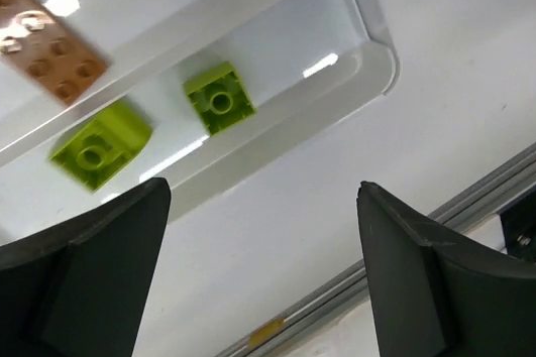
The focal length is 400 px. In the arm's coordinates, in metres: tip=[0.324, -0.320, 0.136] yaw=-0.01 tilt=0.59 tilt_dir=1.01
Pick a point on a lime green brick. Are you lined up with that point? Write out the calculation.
Lime green brick: pixel (107, 142)
Where the gripper would land: (212, 114)
Gap right in the picture ≈ -0.059 m
Gap up in the picture ≈ -0.011 m
Picture right, in the arm's axes = (cos(yaw), sin(yaw)) = (cos(-0.01), sin(-0.01)) = (1.000, -0.010)
Picture up, in the arm's axes = (-sin(yaw), cos(yaw)) = (0.010, 1.000)
Move = gap right × picture right + gap up × picture up = -0.059 × (1.000, -0.010) + (-0.011) × (0.010, 1.000) = (-0.059, -0.010) m
Goal = tip + move = (0.324, -0.320) + (-0.059, -0.010) = (0.265, -0.330) m
Distance to move = √((-0.059)² + (-0.010)²) = 0.060 m
Lined up (within 0.02 m)? 0.060 ≥ 0.02, so no
